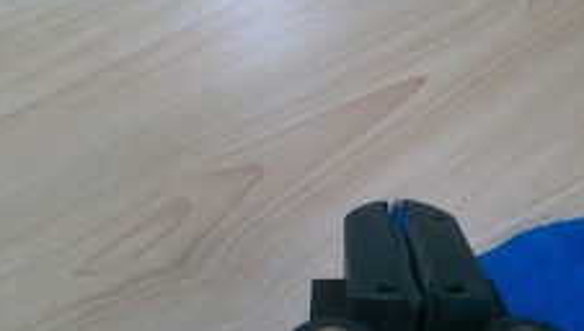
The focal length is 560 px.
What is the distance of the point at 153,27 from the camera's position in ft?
0.709

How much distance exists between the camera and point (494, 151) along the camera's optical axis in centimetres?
18.8

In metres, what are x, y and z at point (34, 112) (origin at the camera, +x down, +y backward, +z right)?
(-0.016, -0.189, -0.082)

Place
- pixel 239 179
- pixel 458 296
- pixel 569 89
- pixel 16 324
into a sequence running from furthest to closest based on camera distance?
pixel 569 89, pixel 239 179, pixel 16 324, pixel 458 296

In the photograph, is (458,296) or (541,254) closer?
(458,296)

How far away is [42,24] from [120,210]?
0.087m

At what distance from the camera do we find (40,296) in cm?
15.2

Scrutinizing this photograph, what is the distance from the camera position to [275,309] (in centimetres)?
15.1

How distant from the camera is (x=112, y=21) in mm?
216

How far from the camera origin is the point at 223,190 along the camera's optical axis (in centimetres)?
17.4

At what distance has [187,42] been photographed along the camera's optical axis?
0.212 metres

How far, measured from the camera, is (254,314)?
15.1 centimetres

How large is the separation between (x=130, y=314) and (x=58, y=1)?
0.131 meters

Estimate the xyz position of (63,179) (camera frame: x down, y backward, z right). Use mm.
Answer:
(5, -174, -68)

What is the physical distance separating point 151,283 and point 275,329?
37 millimetres

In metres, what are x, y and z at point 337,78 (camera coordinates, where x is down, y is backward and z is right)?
(-0.031, -0.205, 0.017)

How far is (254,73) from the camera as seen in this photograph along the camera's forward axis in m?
0.204

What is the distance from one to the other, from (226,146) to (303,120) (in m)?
0.028

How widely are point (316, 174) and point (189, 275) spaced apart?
5.1 centimetres

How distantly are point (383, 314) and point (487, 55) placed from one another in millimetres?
164

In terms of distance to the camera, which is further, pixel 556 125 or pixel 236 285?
pixel 556 125

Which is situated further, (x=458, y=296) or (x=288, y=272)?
(x=288, y=272)

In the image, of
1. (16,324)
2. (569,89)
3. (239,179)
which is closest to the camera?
(16,324)
